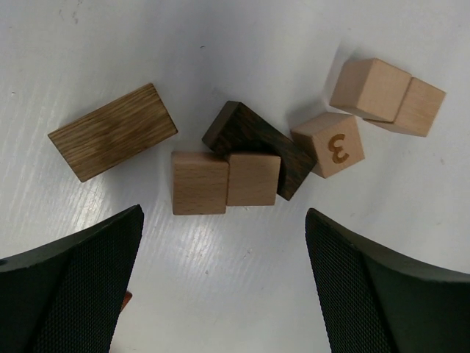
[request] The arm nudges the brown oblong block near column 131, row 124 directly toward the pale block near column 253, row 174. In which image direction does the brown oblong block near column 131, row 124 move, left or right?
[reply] Right
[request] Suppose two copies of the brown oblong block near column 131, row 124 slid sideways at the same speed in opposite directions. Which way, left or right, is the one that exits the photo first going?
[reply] Left
